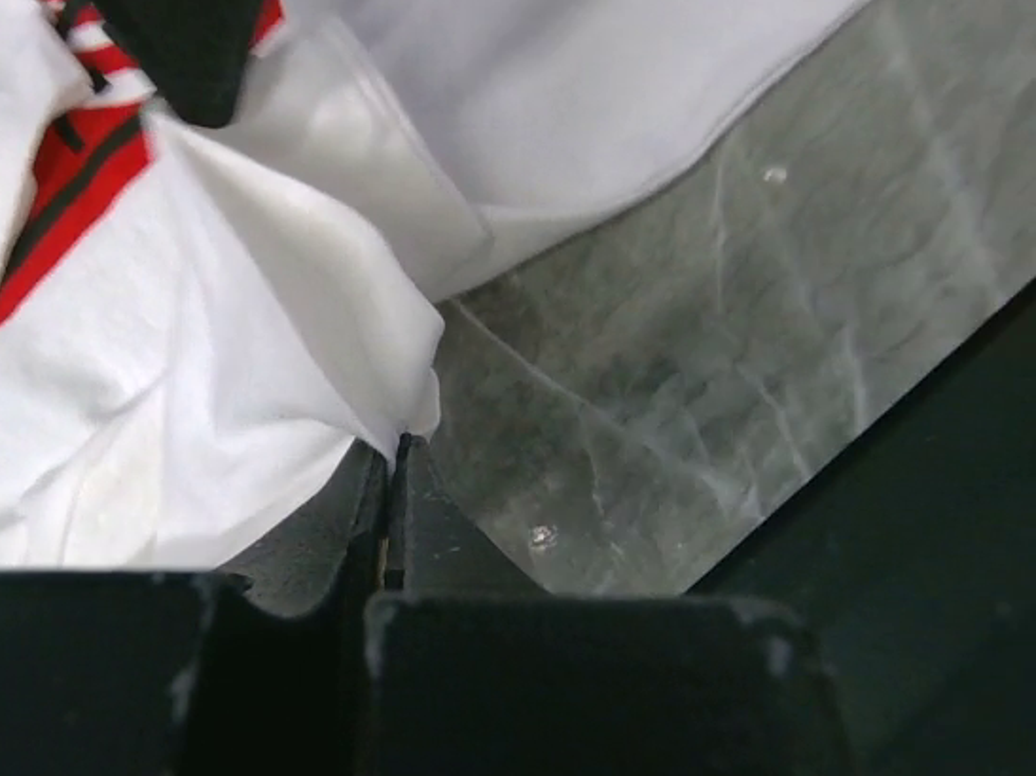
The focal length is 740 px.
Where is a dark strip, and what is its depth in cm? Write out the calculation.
Location: (36, 229)
Edges: (6, 264), (137, 117)
Apparent span = sqrt((137 - 6)**2 + (264 - 117)**2) = 197 px
Physical span ~ 6.5 cm
Depth = focal length * physical span / apparent span = 740 * 6.5 / 197 = 24.4 cm
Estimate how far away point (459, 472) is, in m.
0.230
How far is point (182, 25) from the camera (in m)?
0.140
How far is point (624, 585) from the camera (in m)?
0.227
